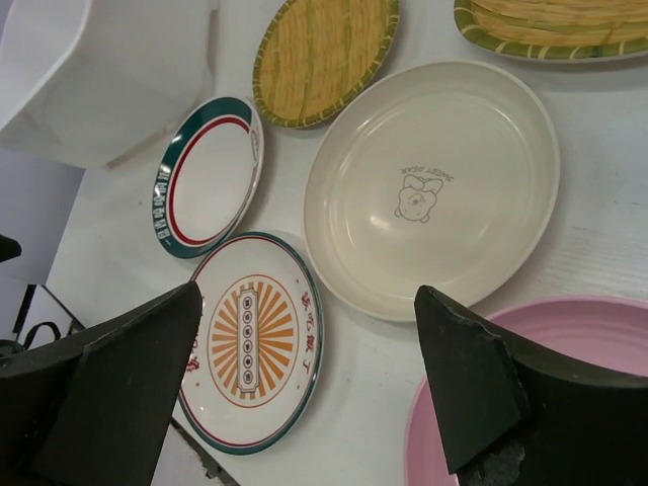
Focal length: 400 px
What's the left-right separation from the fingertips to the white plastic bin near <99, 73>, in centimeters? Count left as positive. 23.3
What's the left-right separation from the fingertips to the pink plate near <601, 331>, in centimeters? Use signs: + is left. -15.9
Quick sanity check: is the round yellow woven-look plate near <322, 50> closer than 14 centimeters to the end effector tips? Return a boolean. false
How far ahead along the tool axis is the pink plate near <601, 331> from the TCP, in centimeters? 2.1
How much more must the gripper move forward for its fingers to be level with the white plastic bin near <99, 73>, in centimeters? 32.1
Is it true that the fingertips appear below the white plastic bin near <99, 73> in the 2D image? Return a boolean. true
